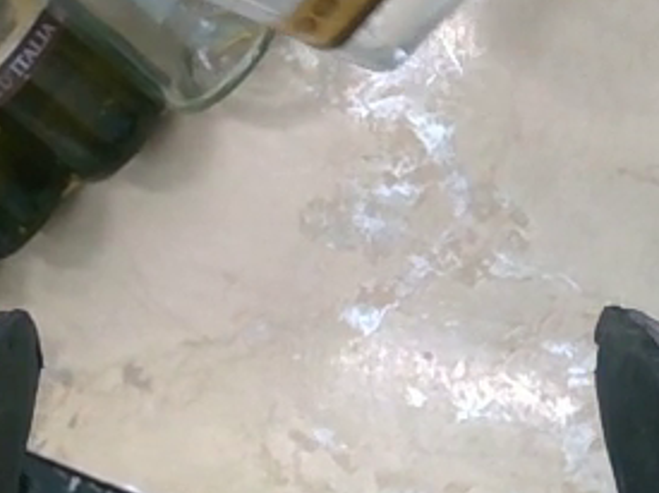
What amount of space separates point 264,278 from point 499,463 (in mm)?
159

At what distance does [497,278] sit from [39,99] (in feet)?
0.811

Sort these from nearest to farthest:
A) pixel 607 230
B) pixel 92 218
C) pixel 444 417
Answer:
1. pixel 607 230
2. pixel 444 417
3. pixel 92 218

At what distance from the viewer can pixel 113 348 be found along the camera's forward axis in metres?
0.629

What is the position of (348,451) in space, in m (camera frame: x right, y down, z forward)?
(0.010, 0.107, 0.551)

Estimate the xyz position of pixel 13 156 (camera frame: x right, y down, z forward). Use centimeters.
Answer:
(-17.8, -5.1, 58.3)

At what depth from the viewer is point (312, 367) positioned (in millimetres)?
558

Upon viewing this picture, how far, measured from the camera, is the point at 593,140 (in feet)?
1.550

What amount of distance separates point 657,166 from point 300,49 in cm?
19.5

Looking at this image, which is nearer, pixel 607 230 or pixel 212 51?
pixel 607 230

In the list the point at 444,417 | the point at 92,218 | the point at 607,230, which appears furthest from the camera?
the point at 92,218

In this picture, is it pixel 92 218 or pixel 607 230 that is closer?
pixel 607 230

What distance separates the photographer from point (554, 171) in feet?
1.583

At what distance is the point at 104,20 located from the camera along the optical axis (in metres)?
0.521

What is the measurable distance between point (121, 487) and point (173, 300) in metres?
0.124

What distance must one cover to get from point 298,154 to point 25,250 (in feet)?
0.702

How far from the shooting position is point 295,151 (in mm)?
554

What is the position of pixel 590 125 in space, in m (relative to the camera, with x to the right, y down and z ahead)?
(0.119, -0.055, 0.473)

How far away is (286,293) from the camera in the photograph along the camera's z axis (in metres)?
0.563

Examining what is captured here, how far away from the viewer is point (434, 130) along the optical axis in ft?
1.682

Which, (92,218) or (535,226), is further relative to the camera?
(92,218)

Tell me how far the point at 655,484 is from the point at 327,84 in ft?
1.421

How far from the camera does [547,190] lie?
19.09 inches
